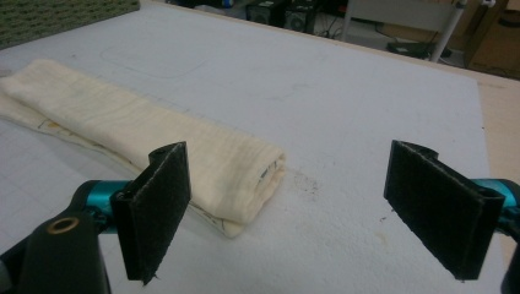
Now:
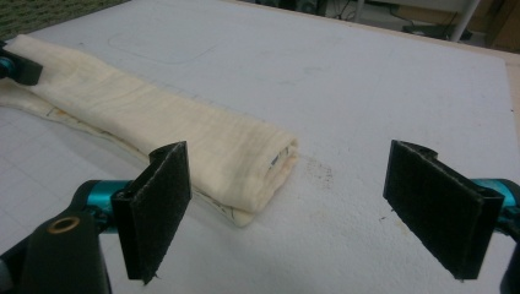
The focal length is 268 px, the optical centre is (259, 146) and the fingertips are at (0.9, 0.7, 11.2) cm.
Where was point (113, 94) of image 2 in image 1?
[107, 108]
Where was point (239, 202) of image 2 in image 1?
[230, 214]
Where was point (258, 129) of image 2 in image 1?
[248, 143]
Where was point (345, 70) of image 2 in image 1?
[331, 87]
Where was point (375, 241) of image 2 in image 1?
[357, 251]
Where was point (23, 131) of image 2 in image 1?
[14, 143]
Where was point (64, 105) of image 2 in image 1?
[58, 118]
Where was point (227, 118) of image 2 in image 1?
[218, 132]
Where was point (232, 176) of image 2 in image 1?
[224, 189]
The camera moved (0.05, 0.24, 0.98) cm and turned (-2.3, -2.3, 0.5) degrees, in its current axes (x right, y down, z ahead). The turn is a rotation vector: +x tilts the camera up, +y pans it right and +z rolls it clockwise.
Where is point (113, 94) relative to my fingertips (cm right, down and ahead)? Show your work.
In image 1: (107, 108)
Lens distortion: small
Without the rotation = (107, 108) rotated by (2.3, 2.3, -0.5) degrees = (120, 99)
Shift in x = 120 − 113 = 7 px, too small to triangulate
Depth ≈ 23.3 cm
Right of the camera = (x − centre x) × depth / focal length = (113 − 259) × 23.3 / 268 = -12.7 cm
Down from the camera = (y − centre y) × depth / focal length = (94 − 146) × 23.3 / 268 = -4.5 cm
From the fingertips = (right, down, depth) − fingertips = (-12.7, -4.5, 23.3) − (0.9, 0.7, 11.2) = (-13.6, -5.2, 12.1) cm
Would closing now pinch that exact spot? no
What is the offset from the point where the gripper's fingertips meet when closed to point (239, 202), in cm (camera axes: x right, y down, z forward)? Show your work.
In image 1: (230, 214)
Lens distortion: small
Without the rotation = (230, 214) rotated by (2.3, 2.3, -0.5) degrees = (242, 203)
Shift in x = 242 − 239 = 3 px, too small to triangulate
Depth ≈ 15.6 cm
Right of the camera = (x − centre x) × depth / focal length = (239 − 259) × 15.6 / 268 = -1.2 cm
Down from the camera = (y − centre y) × depth / focal length = (202 − 146) × 15.6 / 268 = 3.3 cm
From the fingertips = (right, down, depth) − fingertips = (-1.2, 3.3, 15.6) − (0.9, 0.7, 11.2) = (-2.1, 2.6, 4.4) cm
Would closing now pinch that exact spot? no
